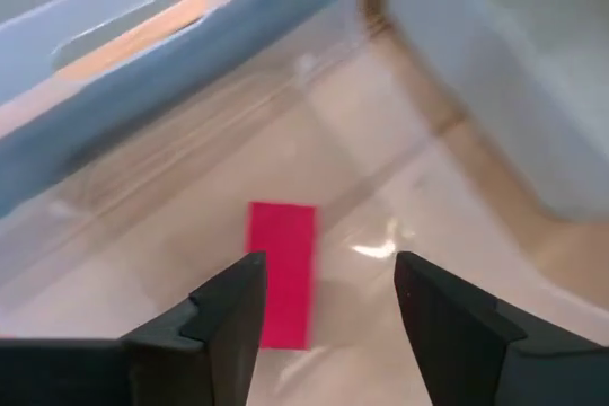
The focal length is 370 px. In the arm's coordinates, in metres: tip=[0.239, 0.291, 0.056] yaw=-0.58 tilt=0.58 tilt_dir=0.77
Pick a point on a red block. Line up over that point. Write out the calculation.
Red block: at (282, 287)
Where the gripper would land: (312, 274)
Error right in the image: about -0.013 m
Error up in the image: about -0.006 m
Image right, in the arm's axes = (cos(yaw), sin(yaw)) = (cos(-0.58), sin(-0.58)) = (0.836, -0.548)
Image up, in the arm's axes = (-sin(yaw), cos(yaw)) = (0.548, 0.836)
Move = error right * image right + error up * image up = -0.013 * (0.836, -0.548) + (-0.006) * (0.548, 0.836) = (-0.014, 0.002) m
Target = tip + move = (0.239, 0.291) + (-0.014, 0.002) = (0.225, 0.293) m
Distance to move = sqrt((-0.014)^2 + 0.002^2) = 0.014 m
Lined up before the move (within 0.02 m)? 0.014 < 0.02, so yes
